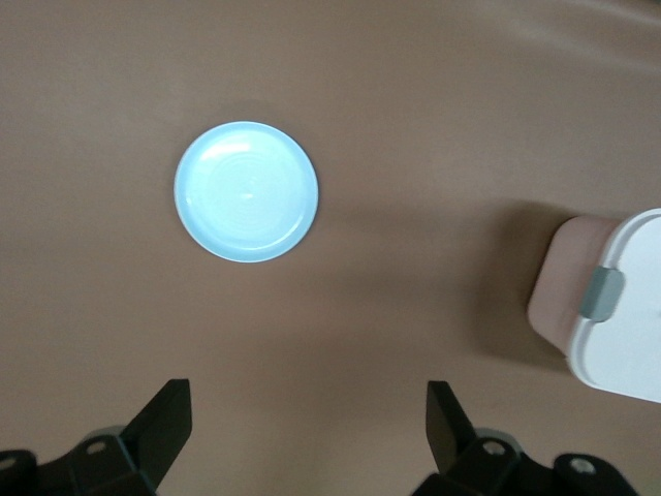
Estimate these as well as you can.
camera depth of the point at x=196, y=244 - 0.552 m
the point at x=514, y=382 or the point at x=428, y=134 farther away - the point at x=514, y=382
est. distance the point at x=265, y=318 to the point at x=107, y=403 - 0.262 m
camera range to the point at x=265, y=318 - 0.587 m
camera depth of the point at x=618, y=142 - 0.605 m
real distance the point at x=428, y=134 to the point at x=514, y=382 - 0.434 m
